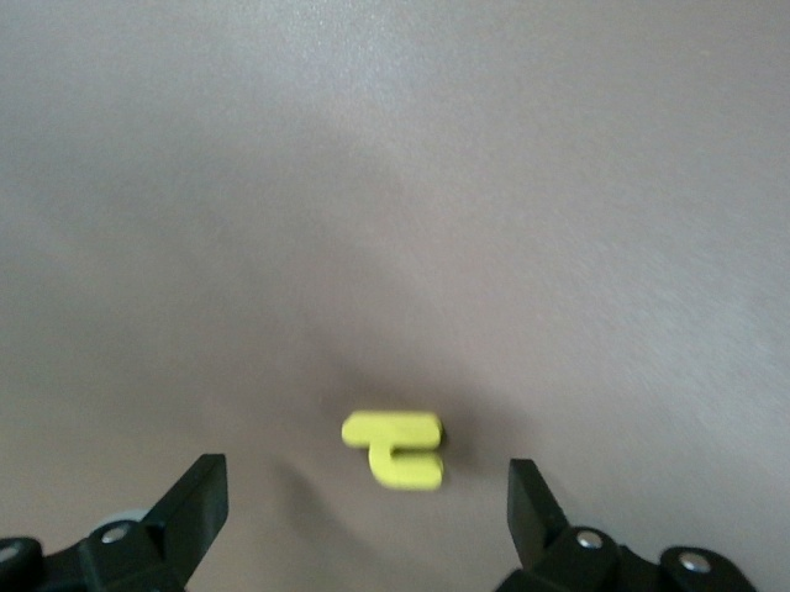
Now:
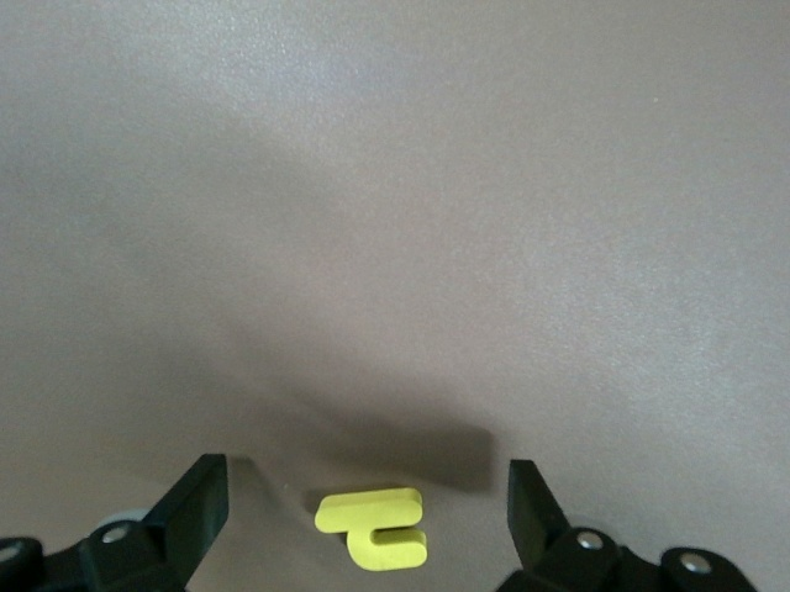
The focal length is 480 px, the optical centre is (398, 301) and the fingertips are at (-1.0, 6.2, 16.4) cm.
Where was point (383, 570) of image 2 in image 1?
[399, 489]
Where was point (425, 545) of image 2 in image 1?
[441, 472]
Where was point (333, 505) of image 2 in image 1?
[360, 418]
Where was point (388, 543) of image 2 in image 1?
[405, 463]
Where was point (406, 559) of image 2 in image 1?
[422, 482]
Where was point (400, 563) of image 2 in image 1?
[416, 484]
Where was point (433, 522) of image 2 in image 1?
[452, 454]
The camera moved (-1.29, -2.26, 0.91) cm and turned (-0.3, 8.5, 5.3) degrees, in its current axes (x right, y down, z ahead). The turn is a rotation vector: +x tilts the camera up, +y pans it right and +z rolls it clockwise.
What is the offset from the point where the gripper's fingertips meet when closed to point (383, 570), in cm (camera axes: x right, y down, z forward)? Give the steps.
Same point in image 1: (399, 489)
Lens distortion: small
Corrected for the turn = (399, 489) rotated by (0.3, -8.5, -5.3) degrees = (345, 490)
Parallax in y = 490 - 570 = -80 px
Pixels from centre = 490 - 301 = 189 px
Depth = (focal length * move down - pixels from centre * move ahead) / parallax = (480 * (-2.26) - 189 * 0.91) / (-80) = (-1084.8 - 171.99) / (-80) = -1256.79 / (-80) = 15.7 cm
Right of the camera = (x - centre x) * depth / focal length = (383 - 398) * 15.7 / 480 = -0.5 cm
Down from the camera = (y - centre y) * depth / focal length = (570 - 301) * 15.7 / 480 = 8.8 cm
From the fingertips = (right, down, depth) - fingertips = (-0.5, 8.8, 15.7) - (-1.0, 6.2, 16.4) = (0.5, 2.6, -0.7) cm
Is that point where the fingertips would close? no
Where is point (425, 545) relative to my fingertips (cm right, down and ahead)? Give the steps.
Same point in image 1: (441, 472)
Lens distortion: small
Corrected for the turn = (441, 472) rotated by (0.3, -8.5, -5.3) degrees = (385, 467)
Parallax in y = 467 - 545 = -78 px
Pixels from centre = 467 - 301 = 166 px
Depth = (focal length * move down - pixels from centre * move ahead) / parallax = (480 * (-2.26) - 166 * 0.91) / (-78) = (-1084.8 - 151.06) / (-78) = -1235.86 / (-78) = 15.8 cm
Right of the camera = (x - centre x) * depth / focal length = (425 - 398) * 15.8 / 480 = 0.9 cm
Down from the camera = (y - centre y) * depth / focal length = (545 - 301) * 15.8 / 480 = 8.0 cm
From the fingertips = (right, down, depth) - fingertips = (0.9, 8.0, 15.8) - (-1.0, 6.2, 16.4) = (1.9, 1.8, -0.6) cm
Is that point where the fingertips would close? no
